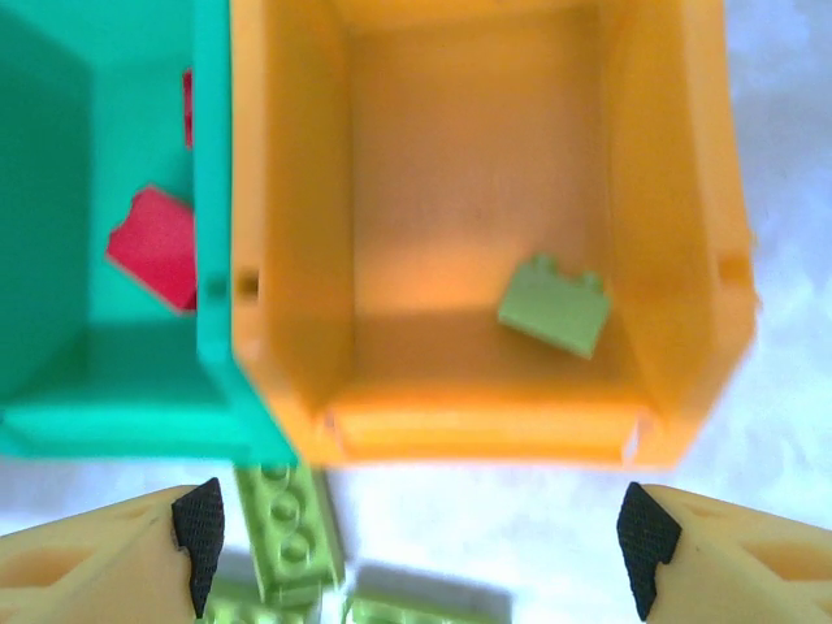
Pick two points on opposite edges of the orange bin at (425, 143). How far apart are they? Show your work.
Actual size ≈ 12.2 cm
Edge pixels: (233, 233), (749, 233)
Size in pixels = 749 - 233 = 516 px
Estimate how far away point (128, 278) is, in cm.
22.1
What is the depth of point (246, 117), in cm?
12.9
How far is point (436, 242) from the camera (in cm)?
20.0
